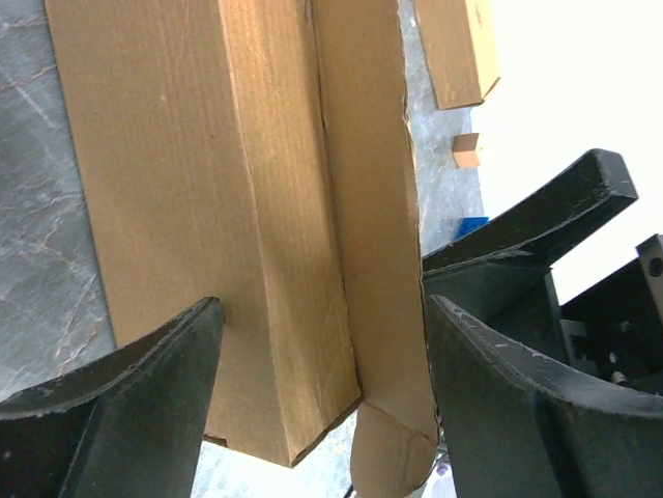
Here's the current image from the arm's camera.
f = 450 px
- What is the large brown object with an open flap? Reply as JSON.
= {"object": "cardboard box"}
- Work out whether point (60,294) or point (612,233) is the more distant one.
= point (612,233)
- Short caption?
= Gripper at an open carton
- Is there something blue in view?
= Yes, a small blue object.
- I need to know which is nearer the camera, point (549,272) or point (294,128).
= point (294,128)
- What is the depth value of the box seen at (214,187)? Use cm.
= 14.0
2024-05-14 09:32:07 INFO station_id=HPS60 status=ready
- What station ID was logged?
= HPS60
